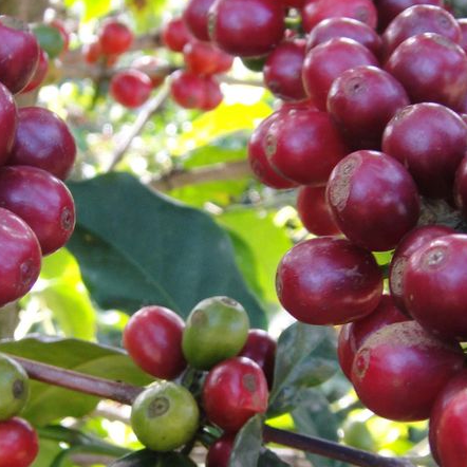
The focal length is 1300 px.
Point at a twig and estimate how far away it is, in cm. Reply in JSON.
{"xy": [138, 125], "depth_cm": 43.3}
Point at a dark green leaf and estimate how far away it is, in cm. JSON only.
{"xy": [152, 250], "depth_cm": 28.4}
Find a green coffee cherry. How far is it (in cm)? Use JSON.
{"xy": [164, 416], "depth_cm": 21.5}
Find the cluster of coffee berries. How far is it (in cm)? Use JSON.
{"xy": [204, 372], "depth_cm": 22.9}
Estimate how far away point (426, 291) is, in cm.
16.9
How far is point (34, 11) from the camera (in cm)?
35.6
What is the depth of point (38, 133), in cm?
19.9
